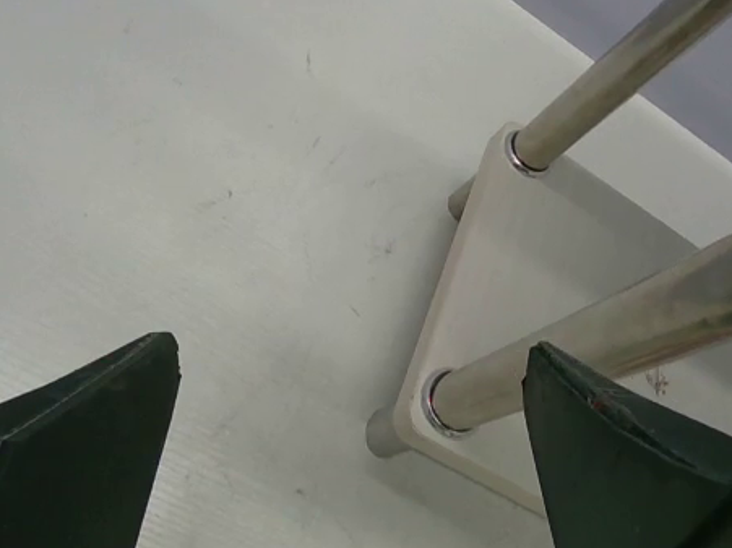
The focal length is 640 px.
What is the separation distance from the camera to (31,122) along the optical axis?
313 mm

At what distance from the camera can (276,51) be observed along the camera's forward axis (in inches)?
15.56

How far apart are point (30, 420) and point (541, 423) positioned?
3.77 inches

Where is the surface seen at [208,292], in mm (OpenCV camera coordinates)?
(-78, 9, 316)

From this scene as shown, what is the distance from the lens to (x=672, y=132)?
0.540 m

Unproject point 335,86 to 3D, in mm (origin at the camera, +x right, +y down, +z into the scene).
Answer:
(-19, -118, 404)

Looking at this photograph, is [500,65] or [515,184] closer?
[515,184]

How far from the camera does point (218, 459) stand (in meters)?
0.287

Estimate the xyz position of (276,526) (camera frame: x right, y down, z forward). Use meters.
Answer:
(-0.040, 0.114, 0.286)

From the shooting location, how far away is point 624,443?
3.51 inches

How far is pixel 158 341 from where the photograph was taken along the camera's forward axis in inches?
5.51

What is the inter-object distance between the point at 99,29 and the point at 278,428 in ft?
0.776

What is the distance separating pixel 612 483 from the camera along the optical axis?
93 millimetres

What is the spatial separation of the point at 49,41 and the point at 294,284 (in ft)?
0.594

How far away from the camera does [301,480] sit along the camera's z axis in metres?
0.299

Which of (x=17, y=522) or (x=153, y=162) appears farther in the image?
(x=153, y=162)

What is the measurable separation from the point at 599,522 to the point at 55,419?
3.33 inches

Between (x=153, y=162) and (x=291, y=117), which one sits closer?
(x=153, y=162)

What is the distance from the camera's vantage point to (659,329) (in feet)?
0.551

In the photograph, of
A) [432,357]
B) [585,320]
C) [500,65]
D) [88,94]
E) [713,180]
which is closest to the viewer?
[585,320]

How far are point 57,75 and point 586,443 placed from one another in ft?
1.065

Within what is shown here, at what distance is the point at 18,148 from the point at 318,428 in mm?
198

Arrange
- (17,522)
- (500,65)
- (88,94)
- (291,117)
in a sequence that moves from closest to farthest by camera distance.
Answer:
(17,522)
(88,94)
(291,117)
(500,65)
